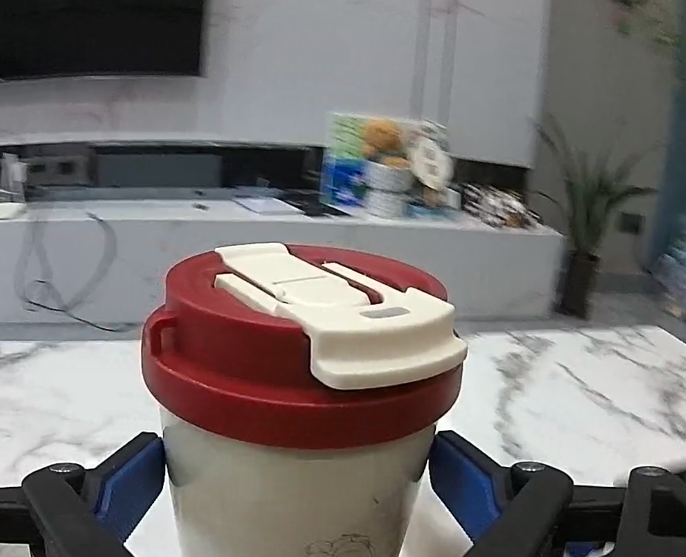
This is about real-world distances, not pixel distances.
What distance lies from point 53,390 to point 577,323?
1.759m

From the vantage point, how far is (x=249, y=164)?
1663mm

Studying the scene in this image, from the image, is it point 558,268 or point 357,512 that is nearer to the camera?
point 357,512

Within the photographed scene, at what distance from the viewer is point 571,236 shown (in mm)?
1898

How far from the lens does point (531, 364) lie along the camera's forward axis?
54.2 centimetres

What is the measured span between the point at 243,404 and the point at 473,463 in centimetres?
5.4

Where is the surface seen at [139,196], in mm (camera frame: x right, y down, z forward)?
(-612, -254, 1579)

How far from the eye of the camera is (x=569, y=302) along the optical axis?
1887 millimetres

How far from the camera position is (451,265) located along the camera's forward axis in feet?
5.404

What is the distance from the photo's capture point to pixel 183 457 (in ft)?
0.374

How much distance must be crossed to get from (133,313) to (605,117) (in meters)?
1.848

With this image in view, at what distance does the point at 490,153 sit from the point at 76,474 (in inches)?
75.40

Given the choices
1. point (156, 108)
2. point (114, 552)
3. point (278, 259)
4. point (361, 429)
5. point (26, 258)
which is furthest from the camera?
point (156, 108)

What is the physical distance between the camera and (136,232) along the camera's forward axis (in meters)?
1.370

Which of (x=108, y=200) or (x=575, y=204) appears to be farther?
(x=575, y=204)

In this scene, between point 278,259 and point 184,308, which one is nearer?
point 184,308

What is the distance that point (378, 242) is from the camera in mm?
1568

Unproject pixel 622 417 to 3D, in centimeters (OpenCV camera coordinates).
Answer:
(26.0, 12.4, 45.2)

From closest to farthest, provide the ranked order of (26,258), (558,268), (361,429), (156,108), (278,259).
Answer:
(361,429)
(278,259)
(26,258)
(156,108)
(558,268)

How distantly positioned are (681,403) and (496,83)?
153.1 centimetres

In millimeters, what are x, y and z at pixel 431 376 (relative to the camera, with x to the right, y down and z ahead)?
(18, 20, 110)

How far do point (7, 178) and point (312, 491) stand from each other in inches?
64.86

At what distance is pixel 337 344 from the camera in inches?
3.93
